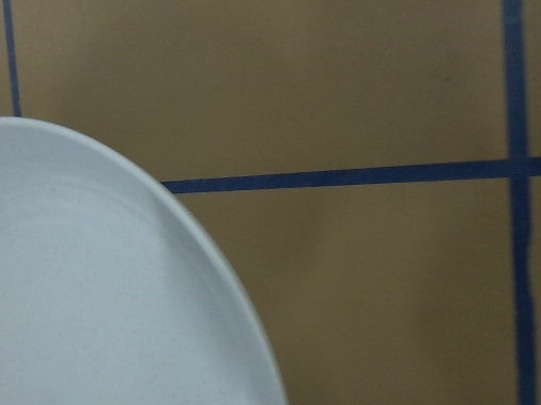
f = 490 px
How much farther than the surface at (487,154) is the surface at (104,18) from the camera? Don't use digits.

Four inches.

